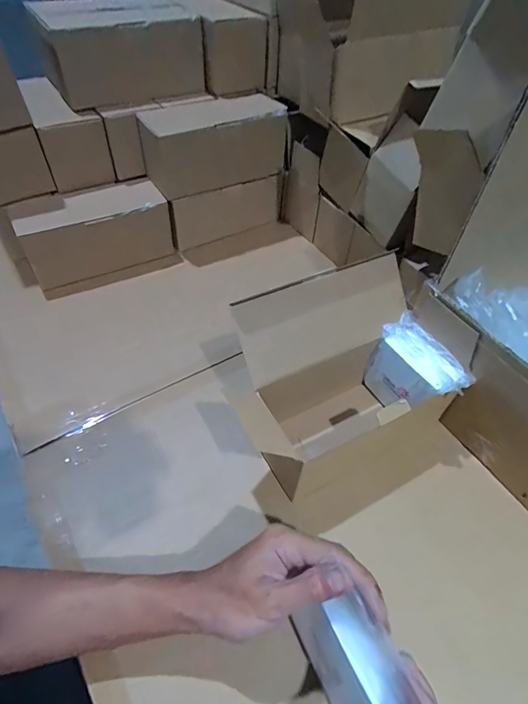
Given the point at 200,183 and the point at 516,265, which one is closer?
the point at 516,265

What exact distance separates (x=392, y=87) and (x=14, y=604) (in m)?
0.736

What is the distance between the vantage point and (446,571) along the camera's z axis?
400 mm

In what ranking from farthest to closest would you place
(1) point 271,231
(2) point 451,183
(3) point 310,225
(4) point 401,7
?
(1) point 271,231
(3) point 310,225
(4) point 401,7
(2) point 451,183

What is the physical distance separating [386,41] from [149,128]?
0.366 meters

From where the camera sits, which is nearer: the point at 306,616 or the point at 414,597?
the point at 306,616

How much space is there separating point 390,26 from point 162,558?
678mm

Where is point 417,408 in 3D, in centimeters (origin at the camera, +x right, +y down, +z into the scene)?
(19.3, 7.1, 50.2)

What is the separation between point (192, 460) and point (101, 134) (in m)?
0.533

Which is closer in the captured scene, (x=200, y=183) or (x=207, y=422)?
(x=207, y=422)

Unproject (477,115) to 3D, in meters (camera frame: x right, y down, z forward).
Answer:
(0.208, -0.231, 0.391)

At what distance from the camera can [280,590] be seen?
273 mm

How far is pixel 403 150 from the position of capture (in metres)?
0.535

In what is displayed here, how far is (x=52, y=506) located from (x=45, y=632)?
5.71 inches

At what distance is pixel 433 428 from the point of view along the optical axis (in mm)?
491

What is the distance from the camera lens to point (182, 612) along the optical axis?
28.9cm

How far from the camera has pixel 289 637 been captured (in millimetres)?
350

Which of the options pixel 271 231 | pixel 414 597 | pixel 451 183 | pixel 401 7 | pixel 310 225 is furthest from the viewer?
pixel 271 231

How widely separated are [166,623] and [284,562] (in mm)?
97

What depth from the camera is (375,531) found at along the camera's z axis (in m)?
0.418

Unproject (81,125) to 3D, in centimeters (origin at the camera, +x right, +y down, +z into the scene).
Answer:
(-27.2, -33.8, 59.7)

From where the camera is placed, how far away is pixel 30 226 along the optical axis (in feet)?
1.840

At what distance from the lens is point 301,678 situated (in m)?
0.334
